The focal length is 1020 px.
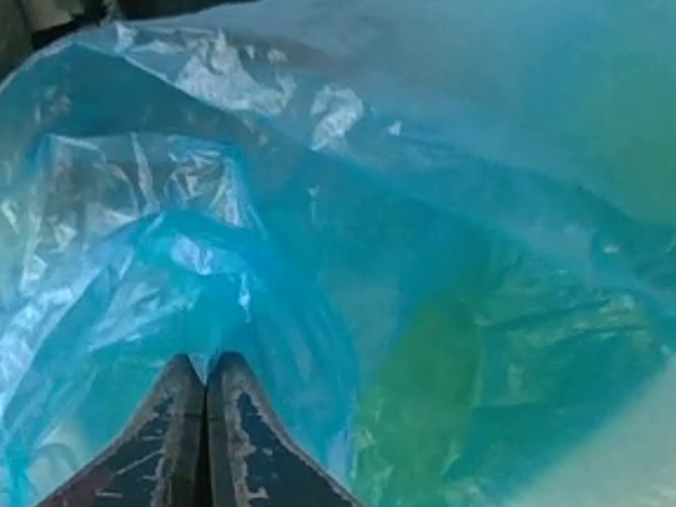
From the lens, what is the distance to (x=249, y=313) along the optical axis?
147mm

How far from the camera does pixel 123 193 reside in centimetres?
15.3

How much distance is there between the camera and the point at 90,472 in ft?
0.316

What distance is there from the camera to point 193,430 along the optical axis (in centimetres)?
11.3

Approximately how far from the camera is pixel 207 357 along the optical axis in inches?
5.68
